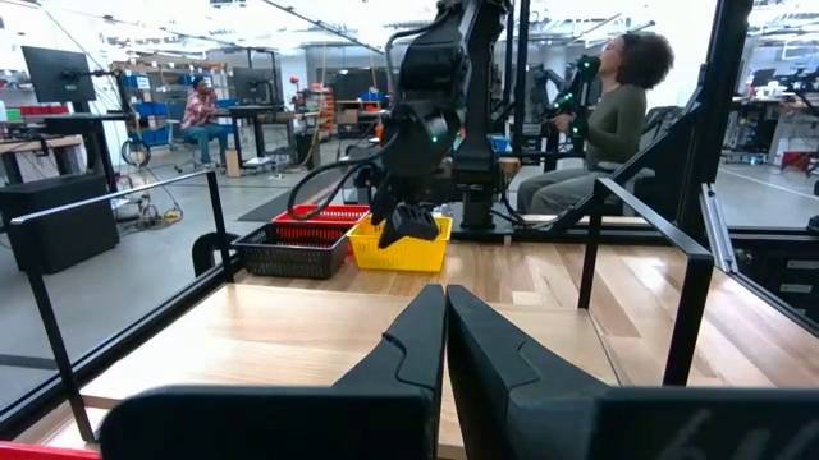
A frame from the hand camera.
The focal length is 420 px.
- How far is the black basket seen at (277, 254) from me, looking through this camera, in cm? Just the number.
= 60.1
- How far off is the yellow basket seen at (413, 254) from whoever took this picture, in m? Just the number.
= 0.616
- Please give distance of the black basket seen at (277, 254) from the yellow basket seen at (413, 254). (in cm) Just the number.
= 19.9
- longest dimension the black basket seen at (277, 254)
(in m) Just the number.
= 0.164
